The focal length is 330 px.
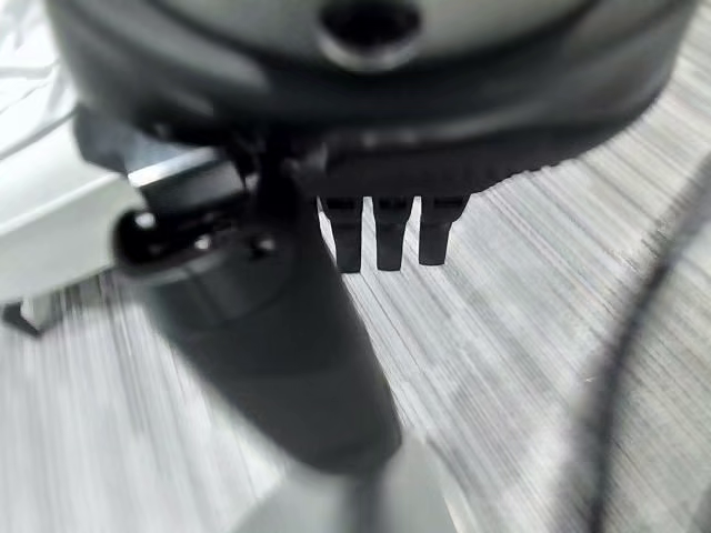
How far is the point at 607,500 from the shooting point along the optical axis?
43.3 centimetres

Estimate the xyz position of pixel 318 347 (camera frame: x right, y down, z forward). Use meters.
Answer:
(-0.008, 0.014, 0.070)

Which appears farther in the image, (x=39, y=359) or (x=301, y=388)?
(x=39, y=359)

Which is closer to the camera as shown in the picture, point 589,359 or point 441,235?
point 441,235

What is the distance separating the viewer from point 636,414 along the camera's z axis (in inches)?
18.34

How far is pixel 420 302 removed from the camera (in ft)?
1.936

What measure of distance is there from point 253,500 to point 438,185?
602 mm

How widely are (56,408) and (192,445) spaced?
328mm

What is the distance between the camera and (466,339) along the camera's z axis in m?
0.550

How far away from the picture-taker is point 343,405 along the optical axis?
8.8 cm

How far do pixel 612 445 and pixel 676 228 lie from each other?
377 millimetres

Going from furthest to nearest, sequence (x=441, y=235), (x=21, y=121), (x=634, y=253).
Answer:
(x=634, y=253) > (x=21, y=121) > (x=441, y=235)

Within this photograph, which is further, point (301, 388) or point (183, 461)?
point (183, 461)

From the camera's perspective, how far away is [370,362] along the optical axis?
0.105 m

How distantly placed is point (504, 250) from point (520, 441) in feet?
1.009

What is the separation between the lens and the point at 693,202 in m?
0.571

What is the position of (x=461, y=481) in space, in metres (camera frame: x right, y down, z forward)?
(0.149, 0.284, 0.471)

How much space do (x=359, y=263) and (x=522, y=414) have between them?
46.3cm

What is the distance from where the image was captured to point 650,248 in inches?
21.76

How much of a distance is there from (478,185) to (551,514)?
54.1cm

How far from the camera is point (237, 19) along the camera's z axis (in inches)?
1.70

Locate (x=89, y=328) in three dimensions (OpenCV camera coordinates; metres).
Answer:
(-0.565, 0.106, 0.718)

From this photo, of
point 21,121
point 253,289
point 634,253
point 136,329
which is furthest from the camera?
point 136,329
